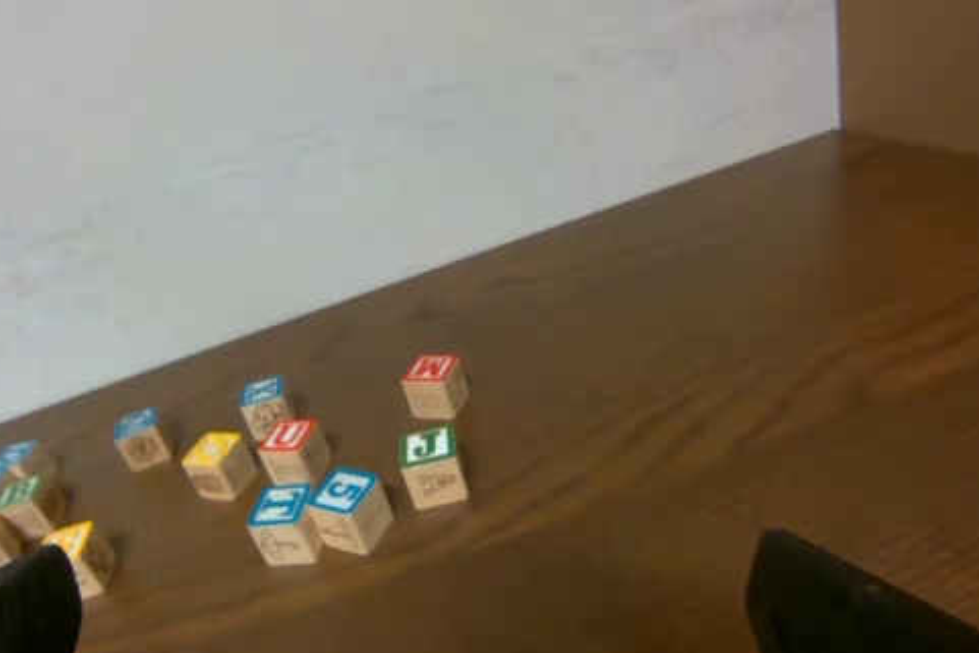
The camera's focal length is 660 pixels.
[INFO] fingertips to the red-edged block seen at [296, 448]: 0.302 m.
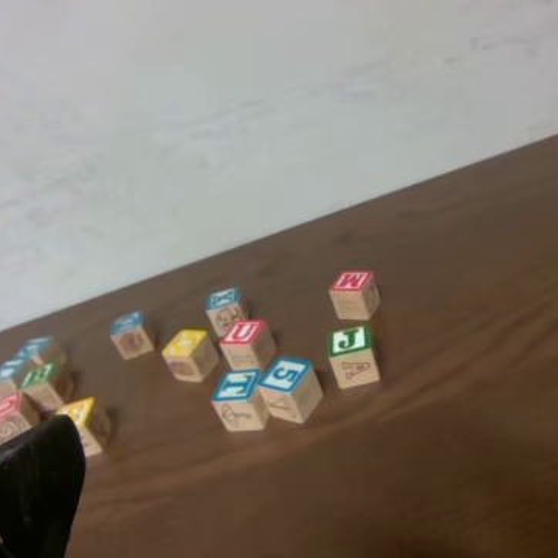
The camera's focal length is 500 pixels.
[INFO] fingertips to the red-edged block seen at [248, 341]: 0.303 m.
